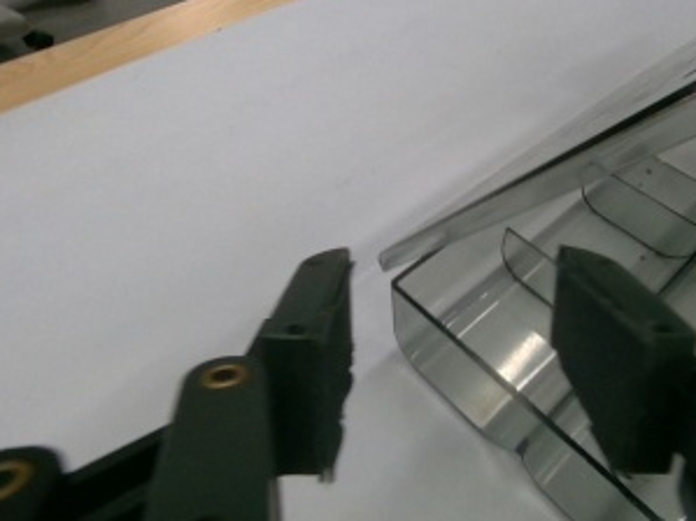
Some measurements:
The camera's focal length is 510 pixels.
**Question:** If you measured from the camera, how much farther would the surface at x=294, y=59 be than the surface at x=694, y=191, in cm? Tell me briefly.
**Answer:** Around 9.2 cm, I think.

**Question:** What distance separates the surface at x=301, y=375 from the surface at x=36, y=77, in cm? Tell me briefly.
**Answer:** Close to 38.3 cm.

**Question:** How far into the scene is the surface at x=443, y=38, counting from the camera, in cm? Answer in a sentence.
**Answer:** The surface at x=443, y=38 sits about 33.5 cm away.

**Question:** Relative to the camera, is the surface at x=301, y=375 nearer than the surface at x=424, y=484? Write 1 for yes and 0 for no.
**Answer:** 1

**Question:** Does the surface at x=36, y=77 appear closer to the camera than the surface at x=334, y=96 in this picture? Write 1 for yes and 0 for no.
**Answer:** 0

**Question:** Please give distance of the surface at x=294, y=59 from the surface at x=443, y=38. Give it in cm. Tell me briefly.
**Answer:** Just about 10.1 cm.

